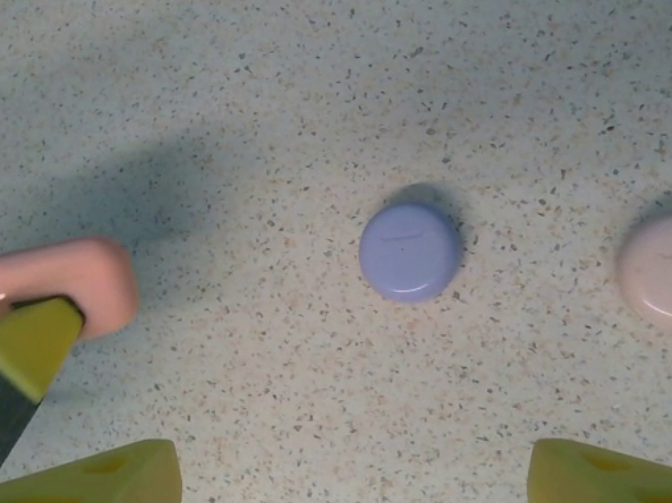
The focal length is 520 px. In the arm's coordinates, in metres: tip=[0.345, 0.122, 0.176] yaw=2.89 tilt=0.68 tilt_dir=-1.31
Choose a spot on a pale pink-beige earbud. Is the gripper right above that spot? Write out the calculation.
Pale pink-beige earbud: at (86, 271)
Spot straight below the gripper: (479, 385)
Offset right in the image ≈ -0.144 m
Offset up in the image ≈ 0.051 m
Image right, in the arm's axes = (cos(yaw), sin(yaw)) = (cos(2.89), sin(2.89)) = (-0.969, 0.249)
Image up, in the arm's axes = (-sin(yaw), cos(yaw)) = (-0.249, -0.969)
Move = offset right × image right + offset up × image up = -0.144 × (-0.969, 0.249) + 0.051 × (-0.249, -0.969) = (0.127, -0.085) m
New position = tip + move = (0.345, 0.122) + (0.127, -0.085) = (0.472, 0.037) m
Distance to move = √(0.127² + (-0.085)²) = 0.153 m
Lined up (within 0.02 m)? 0.153 ≥ 0.02, so no
